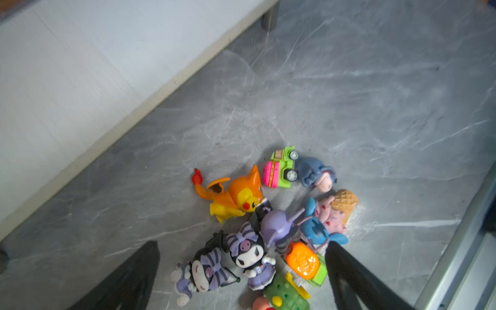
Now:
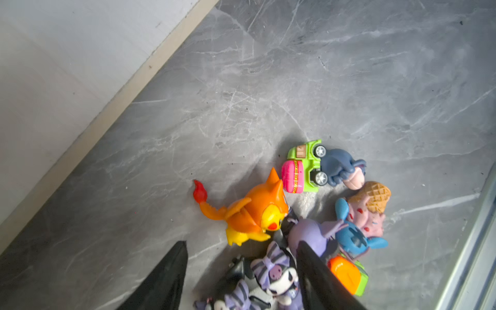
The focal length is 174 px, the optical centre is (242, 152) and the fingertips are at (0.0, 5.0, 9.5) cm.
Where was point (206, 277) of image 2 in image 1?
[191, 248]
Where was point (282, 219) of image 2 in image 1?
[256, 204]
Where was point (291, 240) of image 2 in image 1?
[262, 224]
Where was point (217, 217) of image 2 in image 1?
[206, 197]
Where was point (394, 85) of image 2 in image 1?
[370, 113]
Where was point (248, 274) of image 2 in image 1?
[223, 246]
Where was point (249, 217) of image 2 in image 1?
[228, 196]
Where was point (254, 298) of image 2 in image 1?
[225, 269]
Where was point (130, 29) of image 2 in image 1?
[165, 58]
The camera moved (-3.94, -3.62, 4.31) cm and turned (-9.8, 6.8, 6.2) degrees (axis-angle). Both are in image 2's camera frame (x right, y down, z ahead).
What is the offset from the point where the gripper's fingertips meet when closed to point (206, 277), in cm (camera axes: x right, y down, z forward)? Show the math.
Same point in image 1: (191, 248)
Lens distortion: small
With the camera's turn undone = (191, 248) rotated by (9.8, -6.8, -6.2) degrees = (182, 221)
Parallax in y = 221 − 277 = -56 px
Pixels from centre = 221 − 152 = 69 px
Depth = (focal length × move down − pixels from centre × move ahead) ÷ parallax = (174 × (-3.62) − 69 × 4.31) ÷ (-56) = (-629.88 − 297.39) ÷ (-56) = -927.27 ÷ (-56) = 16.6 cm
Right of the camera ≈ -3.5 cm
Down from the camera ≈ 11.3 cm
From the fingertips = (right, down, depth) − fingertips = (-3.5, 11.3, 16.6) − (0.0, 5.0, 9.5) = (-3.5, 6.3, 7.1) cm
Between the fingers? no
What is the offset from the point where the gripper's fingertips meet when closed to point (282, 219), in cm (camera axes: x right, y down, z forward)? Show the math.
Same point in image 1: (256, 204)
Lens distortion: small
With the camera's turn undone = (256, 204) rotated by (9.8, -6.8, -6.2) degrees = (239, 172)
Parallax in y = 172 − 219 = -47 px
Pixels from centre = 172 − 152 = 20 px
Depth = (focal length × move down − pixels from centre × move ahead) ÷ parallax = (174 × (-3.62) − 20 × 4.31) ÷ (-47) = (-629.88 − 86.2) ÷ (-47) = -716.08 ÷ (-47) = 15.2 cm
Right of the camera ≈ 3.5 cm
Down from the camera ≈ 5.5 cm
From the fingertips = (right, down, depth) − fingertips = (3.5, 5.5, 15.2) − (0.0, 5.0, 9.5) = (3.5, 0.5, 5.7) cm
Between the fingers? no
